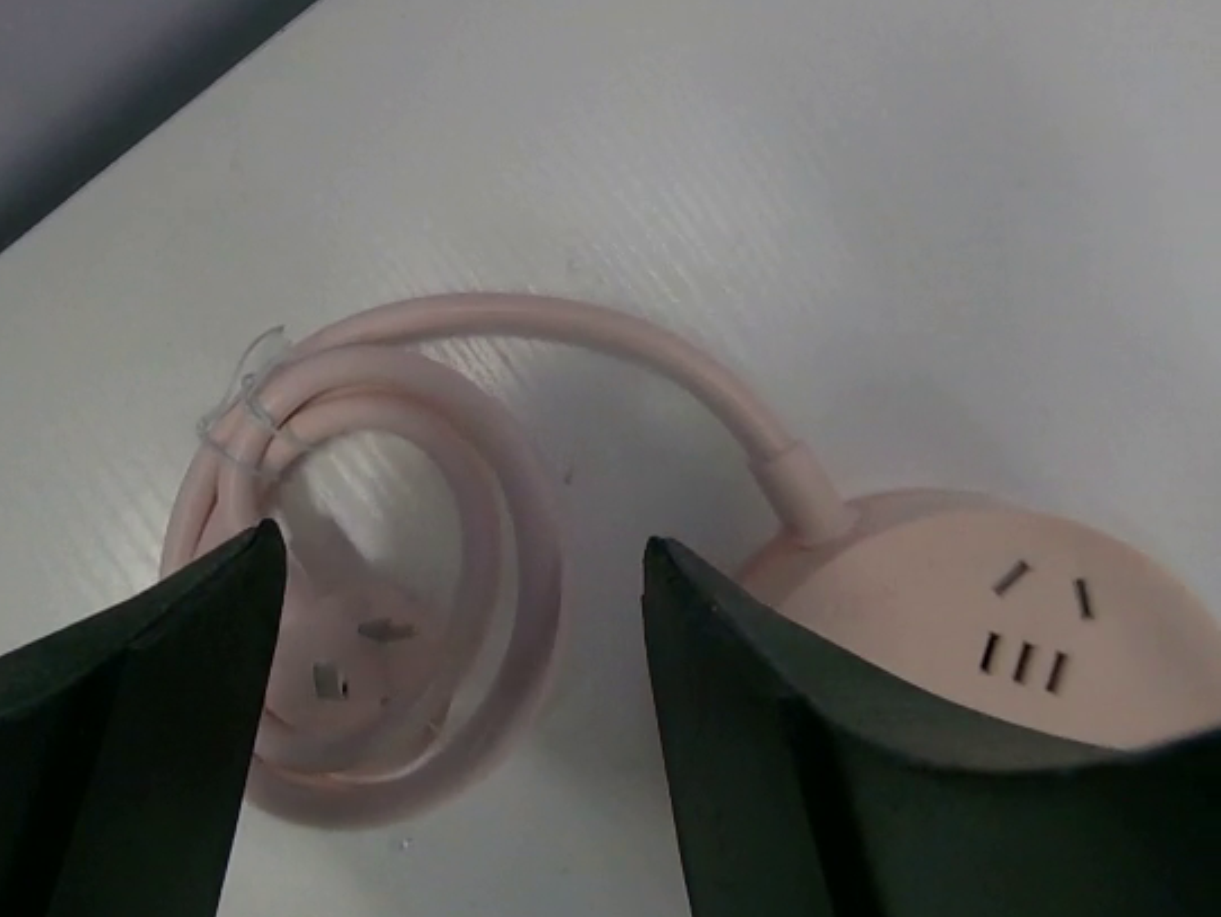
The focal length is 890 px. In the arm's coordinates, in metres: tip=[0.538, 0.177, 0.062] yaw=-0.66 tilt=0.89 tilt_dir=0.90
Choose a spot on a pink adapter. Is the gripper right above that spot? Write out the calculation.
Pink adapter: pixel (1023, 616)
Spot straight below the gripper: (467, 534)
Gap right in the image ≈ 0.105 m
Gap up in the image ≈ -0.012 m
Image right, in the arm's axes = (cos(yaw), sin(yaw)) = (cos(-0.66), sin(-0.66)) = (0.790, -0.613)
Image up, in the arm's axes = (-sin(yaw), cos(yaw)) = (0.613, 0.790)
Move = gap right · image right + gap up · image up = 0.105 · (0.790, -0.613) + (-0.012) · (0.613, 0.790) = (0.076, -0.074) m
New position = tip + move = (0.538, 0.177) + (0.076, -0.074) = (0.614, 0.103) m
Distance to move = √(0.076² + (-0.074)²) = 0.106 m
Lined up (within 0.02 m)? 0.106 ≥ 0.02, so no
